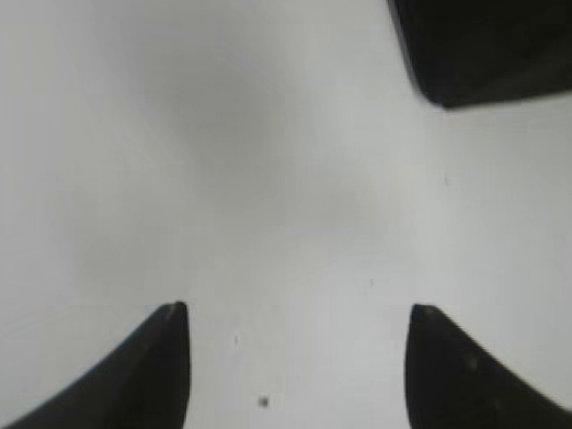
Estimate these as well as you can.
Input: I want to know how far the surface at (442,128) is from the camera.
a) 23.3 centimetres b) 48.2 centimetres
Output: a
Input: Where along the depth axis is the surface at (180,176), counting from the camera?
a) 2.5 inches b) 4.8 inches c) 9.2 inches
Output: c
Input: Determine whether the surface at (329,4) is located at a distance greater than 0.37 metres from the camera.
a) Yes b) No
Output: b
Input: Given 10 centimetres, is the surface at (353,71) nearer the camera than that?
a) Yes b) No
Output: b
